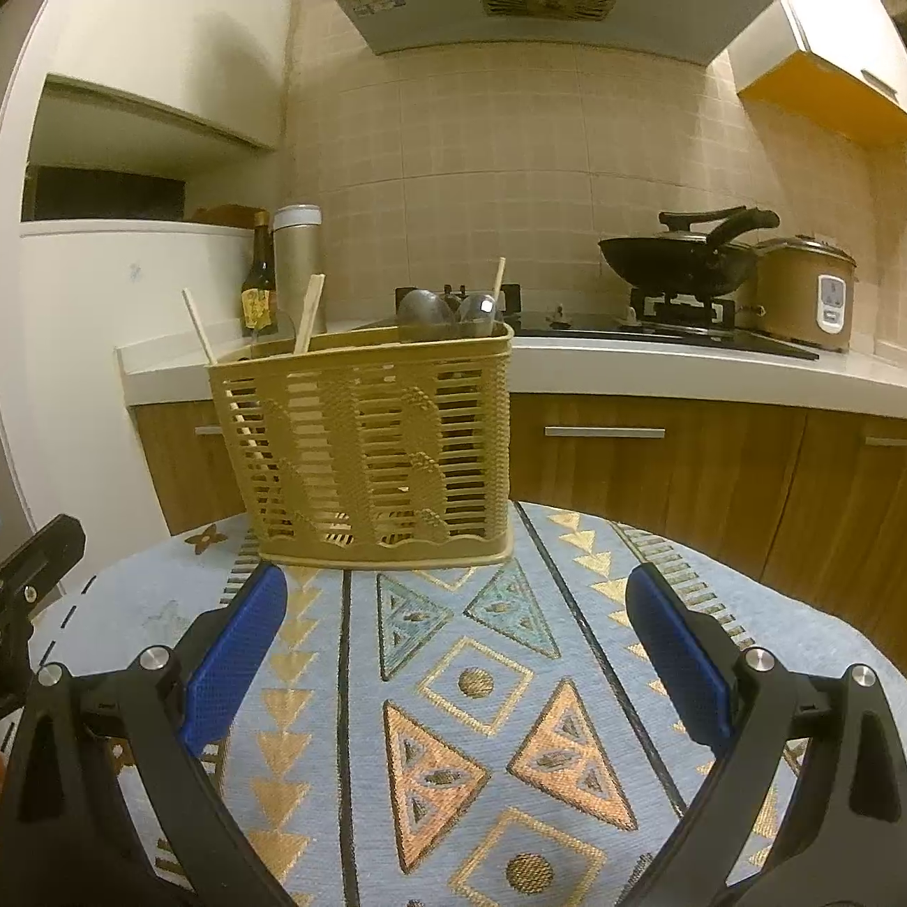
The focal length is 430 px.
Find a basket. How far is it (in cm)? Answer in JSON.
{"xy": [370, 445], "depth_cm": 24.4}
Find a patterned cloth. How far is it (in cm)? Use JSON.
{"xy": [439, 738], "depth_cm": 16.4}
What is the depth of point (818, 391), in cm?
40.6
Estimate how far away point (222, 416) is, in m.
0.245
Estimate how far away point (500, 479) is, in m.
0.258
